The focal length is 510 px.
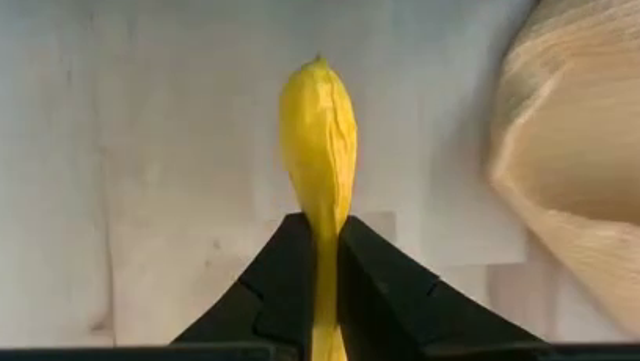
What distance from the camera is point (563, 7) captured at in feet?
0.48

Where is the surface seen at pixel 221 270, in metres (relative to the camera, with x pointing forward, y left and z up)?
(0.152, 0.029, -0.027)

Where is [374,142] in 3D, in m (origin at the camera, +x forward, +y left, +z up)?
(0.152, -0.016, 0.011)

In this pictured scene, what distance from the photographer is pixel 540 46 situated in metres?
0.15

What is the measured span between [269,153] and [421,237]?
54 mm

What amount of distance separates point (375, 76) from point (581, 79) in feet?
0.21

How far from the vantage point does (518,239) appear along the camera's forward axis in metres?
0.17

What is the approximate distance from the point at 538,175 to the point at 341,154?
8.4 cm

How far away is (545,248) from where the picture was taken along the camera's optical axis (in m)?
0.17

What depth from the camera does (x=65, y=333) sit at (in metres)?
0.15

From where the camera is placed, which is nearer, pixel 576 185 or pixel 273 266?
pixel 273 266

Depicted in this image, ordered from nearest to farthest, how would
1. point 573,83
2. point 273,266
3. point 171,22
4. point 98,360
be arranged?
point 98,360, point 273,266, point 171,22, point 573,83

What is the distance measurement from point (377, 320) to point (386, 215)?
8.5 centimetres

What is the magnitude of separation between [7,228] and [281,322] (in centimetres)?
11.2

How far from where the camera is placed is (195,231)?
14.8cm

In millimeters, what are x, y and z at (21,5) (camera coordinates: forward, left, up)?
(127, 79, 46)

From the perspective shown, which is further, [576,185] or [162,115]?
[576,185]

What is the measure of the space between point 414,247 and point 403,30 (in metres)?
0.07

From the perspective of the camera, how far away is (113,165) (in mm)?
140

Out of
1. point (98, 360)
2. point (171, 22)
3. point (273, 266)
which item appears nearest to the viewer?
point (98, 360)

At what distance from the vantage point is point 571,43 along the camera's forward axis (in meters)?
0.15

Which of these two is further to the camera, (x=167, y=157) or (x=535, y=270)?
(x=535, y=270)

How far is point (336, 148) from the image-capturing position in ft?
0.32
